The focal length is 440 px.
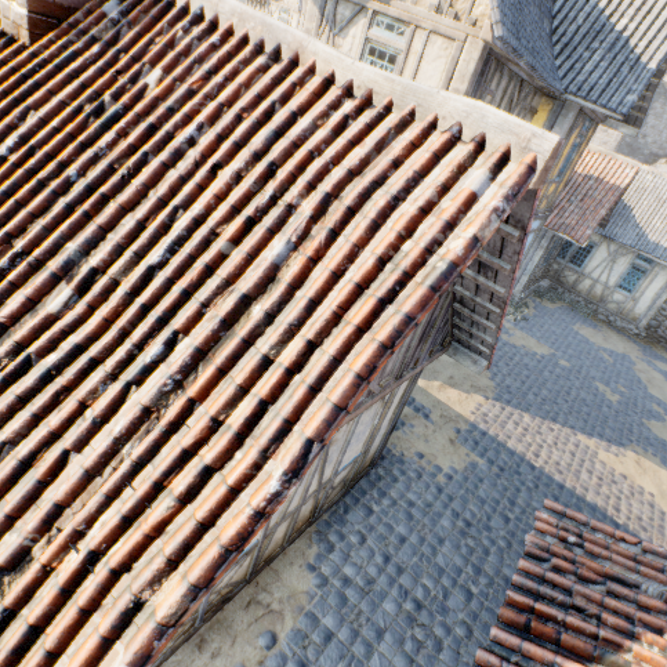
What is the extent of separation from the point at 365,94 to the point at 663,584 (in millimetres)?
4554

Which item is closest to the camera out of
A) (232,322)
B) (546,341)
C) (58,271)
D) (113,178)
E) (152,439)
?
(152,439)

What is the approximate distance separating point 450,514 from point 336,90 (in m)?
7.06

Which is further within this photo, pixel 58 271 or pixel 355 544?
pixel 355 544

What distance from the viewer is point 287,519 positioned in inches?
231

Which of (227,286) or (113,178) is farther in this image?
(113,178)

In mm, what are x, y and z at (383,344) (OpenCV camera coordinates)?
(285, 67, 2445)

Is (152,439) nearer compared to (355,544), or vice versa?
(152,439)

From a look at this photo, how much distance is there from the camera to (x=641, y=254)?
1867cm

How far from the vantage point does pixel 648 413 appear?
1335cm

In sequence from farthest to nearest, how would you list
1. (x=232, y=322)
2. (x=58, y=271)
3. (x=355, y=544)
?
(x=355, y=544) → (x=58, y=271) → (x=232, y=322)

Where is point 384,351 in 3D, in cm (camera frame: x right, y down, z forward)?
(29, 11, 245)

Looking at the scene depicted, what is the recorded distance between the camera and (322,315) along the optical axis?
8.55ft

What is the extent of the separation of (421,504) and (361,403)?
420cm

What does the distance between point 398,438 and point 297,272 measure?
7.05 m

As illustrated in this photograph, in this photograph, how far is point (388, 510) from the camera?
7503 millimetres

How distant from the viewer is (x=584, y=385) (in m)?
13.7

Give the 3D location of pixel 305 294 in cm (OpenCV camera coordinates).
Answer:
(-15, -23, 271)

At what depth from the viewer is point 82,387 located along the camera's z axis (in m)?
2.84

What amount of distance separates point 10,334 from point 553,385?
13435 mm

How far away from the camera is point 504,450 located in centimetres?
973

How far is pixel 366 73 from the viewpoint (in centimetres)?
329

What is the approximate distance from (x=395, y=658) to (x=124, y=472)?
5.01 meters
